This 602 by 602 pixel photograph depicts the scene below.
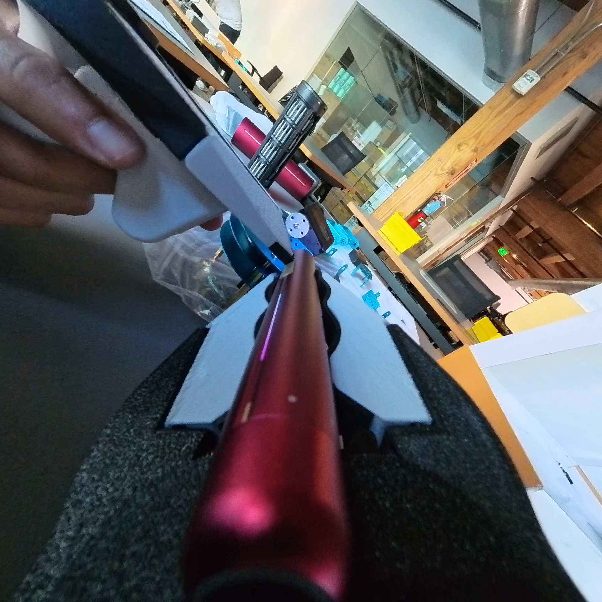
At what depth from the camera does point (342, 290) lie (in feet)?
0.380

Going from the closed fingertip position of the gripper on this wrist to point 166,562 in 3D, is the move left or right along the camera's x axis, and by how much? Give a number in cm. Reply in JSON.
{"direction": "left", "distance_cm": 2.0}

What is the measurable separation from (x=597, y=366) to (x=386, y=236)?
1195 millimetres

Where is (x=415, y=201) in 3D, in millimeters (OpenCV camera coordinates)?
(1098, -957, 2428)

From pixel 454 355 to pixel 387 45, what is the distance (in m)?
5.366

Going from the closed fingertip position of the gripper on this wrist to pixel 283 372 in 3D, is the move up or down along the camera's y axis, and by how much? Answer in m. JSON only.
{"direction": "down", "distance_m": 0.033}

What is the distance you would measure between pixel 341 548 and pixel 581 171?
7.146 meters

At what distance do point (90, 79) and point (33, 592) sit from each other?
0.134 m

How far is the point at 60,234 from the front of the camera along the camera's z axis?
16.8 centimetres

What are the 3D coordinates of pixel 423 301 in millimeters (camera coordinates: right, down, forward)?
(669, 4, 1377)

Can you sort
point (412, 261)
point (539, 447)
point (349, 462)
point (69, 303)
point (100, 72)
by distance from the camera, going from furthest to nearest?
point (412, 261) > point (539, 447) > point (69, 303) > point (100, 72) > point (349, 462)

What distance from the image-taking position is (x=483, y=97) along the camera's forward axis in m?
3.272

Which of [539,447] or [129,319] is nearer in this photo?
[129,319]

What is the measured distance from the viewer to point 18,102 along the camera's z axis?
8.2 centimetres

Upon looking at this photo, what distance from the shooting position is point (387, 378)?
0.074 metres

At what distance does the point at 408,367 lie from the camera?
77 mm

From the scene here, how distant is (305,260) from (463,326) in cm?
146.1

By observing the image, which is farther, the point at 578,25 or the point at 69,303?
the point at 578,25

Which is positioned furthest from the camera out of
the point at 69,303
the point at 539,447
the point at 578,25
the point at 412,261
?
the point at 578,25

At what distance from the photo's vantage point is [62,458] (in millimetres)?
108

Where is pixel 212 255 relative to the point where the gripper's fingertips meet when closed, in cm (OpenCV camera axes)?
(-9.1, -3.2, 10.9)

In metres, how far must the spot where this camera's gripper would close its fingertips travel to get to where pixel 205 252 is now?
0.146

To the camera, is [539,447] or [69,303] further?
[539,447]

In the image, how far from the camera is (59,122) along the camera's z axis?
3.41 inches

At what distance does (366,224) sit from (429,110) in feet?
12.169

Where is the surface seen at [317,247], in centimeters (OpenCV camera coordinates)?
(1.4, -4.6, 21.4)

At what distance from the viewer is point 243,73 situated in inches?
69.00
